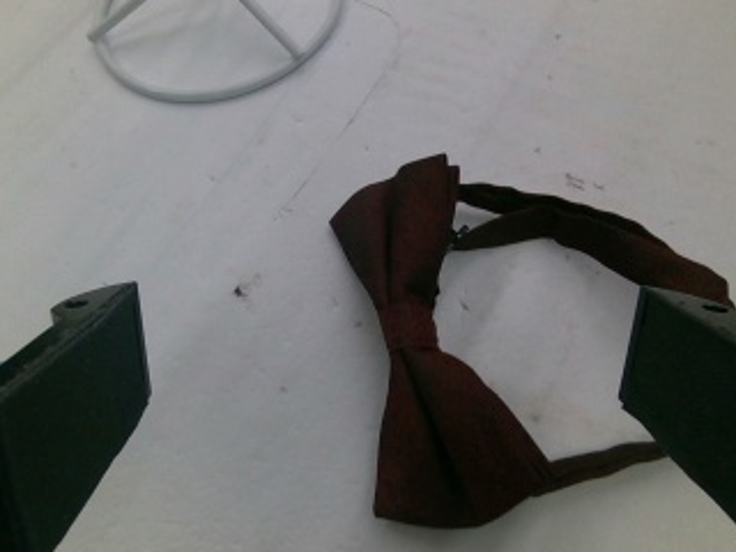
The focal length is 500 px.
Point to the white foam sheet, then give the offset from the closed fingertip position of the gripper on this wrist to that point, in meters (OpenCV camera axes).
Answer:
(249, 173), offset (-0.056, -0.054, 0.110)

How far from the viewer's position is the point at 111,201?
0.220 metres

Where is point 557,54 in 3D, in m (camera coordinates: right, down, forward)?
(0.090, -0.106, 0.244)

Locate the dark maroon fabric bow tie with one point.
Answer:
(428, 369)

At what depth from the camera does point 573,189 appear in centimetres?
21.4

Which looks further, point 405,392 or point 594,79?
point 594,79

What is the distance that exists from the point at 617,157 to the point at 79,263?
0.236m

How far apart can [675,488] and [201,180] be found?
0.707ft

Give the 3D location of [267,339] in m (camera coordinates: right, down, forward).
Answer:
(-0.039, 0.025, 0.192)

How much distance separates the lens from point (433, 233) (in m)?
0.175

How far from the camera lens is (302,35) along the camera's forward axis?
0.256 meters

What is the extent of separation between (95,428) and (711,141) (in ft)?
0.825

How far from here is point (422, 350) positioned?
161mm

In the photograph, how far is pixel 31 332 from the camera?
19.6 cm

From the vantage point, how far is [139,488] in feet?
0.561

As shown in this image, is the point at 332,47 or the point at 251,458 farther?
the point at 332,47

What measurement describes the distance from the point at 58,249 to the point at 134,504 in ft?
0.379

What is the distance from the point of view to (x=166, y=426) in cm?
18.0

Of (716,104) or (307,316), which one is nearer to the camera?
(307,316)
